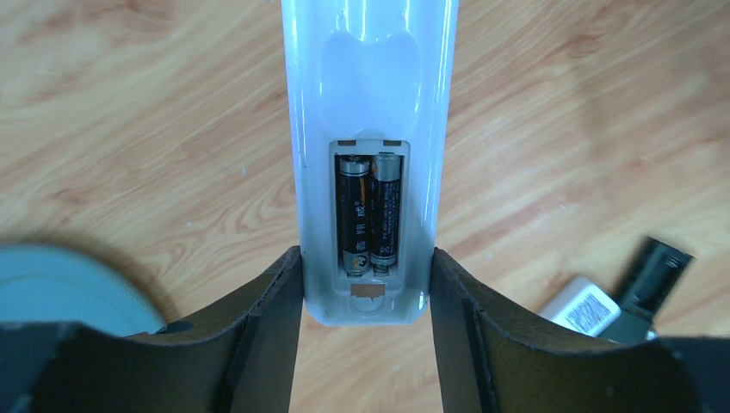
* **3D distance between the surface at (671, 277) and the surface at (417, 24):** 31.4 cm
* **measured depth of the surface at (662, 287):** 29.3 cm
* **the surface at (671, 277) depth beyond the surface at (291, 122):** 18.0 cm
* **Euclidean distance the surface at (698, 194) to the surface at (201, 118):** 38.9 cm
